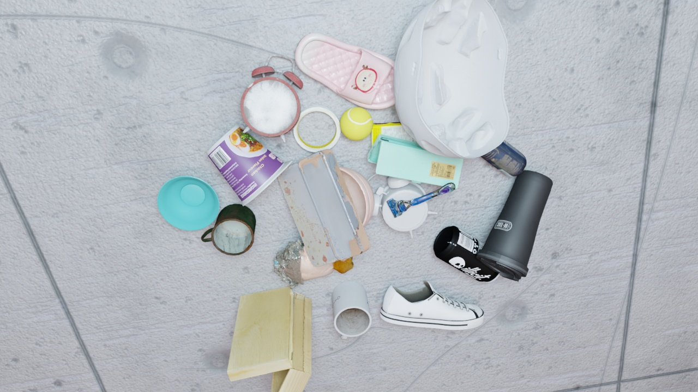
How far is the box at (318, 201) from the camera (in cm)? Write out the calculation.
Edge pixels: (303, 158), (344, 259)
True span parallel to the image plane ~ 21.7 cm
Span in pixels = sqrt((344 - 303)**2 + (259 - 158)**2) = 109 px
Focal length ~ 500 px
Distance = focal length * true span / span in pixels = 500 * 21.7 / 109 = 99.5 cm
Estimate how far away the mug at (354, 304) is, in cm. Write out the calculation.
Edge pixels: (351, 281), (351, 337)
True span parallel to the image plane ~ 12.9 cm
Span in pixels = 337 - 281 = 56 px
Distance = focal length * true span / span in pixels = 500 * 12.9 / 56 = 115.2 cm
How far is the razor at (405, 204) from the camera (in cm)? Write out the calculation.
Edge pixels: (388, 206), (455, 187)
True span parallel to the image plane ~ 14.1 cm
Span in pixels = sqrt((455 - 388)**2 + (206 - 187)**2) = 70 px
Distance = focal length * true span / span in pixels = 500 * 14.1 / 70 = 100.7 cm
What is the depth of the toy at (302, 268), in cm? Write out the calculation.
Edge pixels: (281, 278), (351, 258)
True span parallel to the image plane ~ 15.9 cm
Span in pixels = sqrt((351 - 281)**2 + (278 - 258)**2) = 73 px
Distance = focal length * true span / span in pixels = 500 * 15.9 / 73 = 108.9 cm
